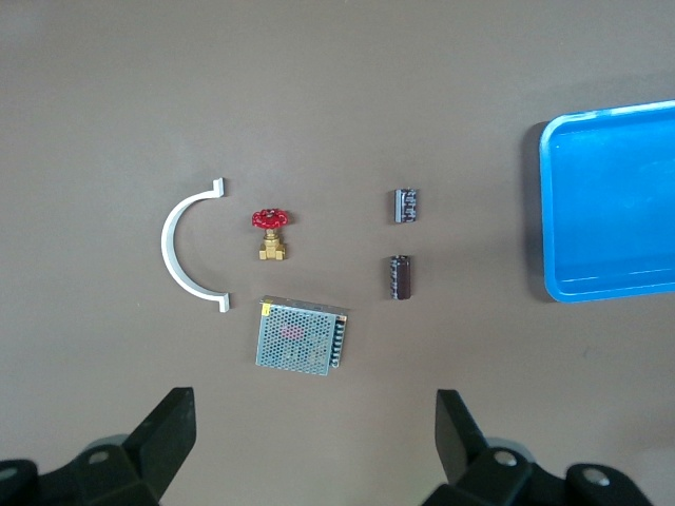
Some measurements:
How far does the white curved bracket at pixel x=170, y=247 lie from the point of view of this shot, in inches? 24.3 inches
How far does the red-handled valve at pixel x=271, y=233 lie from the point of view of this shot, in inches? 23.3 inches
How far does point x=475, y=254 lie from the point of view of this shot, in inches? 24.1 inches
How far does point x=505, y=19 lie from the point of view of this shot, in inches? 21.8 inches
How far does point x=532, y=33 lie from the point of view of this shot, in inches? 21.8 inches
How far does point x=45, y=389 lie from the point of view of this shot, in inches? 26.6 inches
